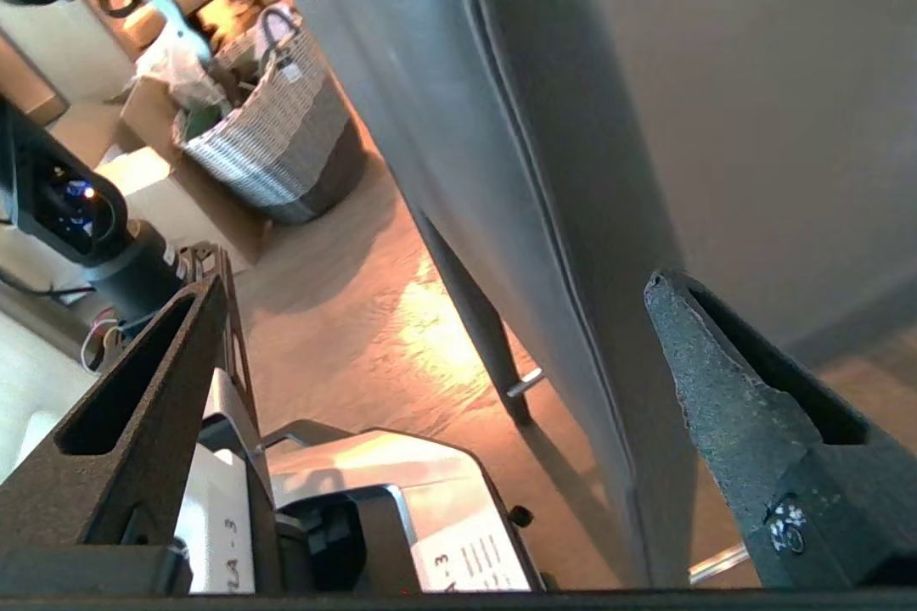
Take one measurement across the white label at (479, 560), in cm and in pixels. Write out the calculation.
True size: about 9.7 cm
Edge pixels: (421, 584), (513, 547)
Size in pixels = sqrt((513 - 421)^2 + (584 - 547)^2) = 99 px
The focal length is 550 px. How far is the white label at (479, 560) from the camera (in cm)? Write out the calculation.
Distance from the camera = focal length * true size / size in pixels = 550 * 9.7 / 99 = 53.9 cm
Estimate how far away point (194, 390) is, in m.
0.105
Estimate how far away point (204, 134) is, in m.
1.091
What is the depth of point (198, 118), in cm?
119.5
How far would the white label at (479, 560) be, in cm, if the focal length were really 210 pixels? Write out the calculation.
Distance from the camera = focal length * true size / size in pixels = 210 * 9.7 / 99 = 20.6 cm
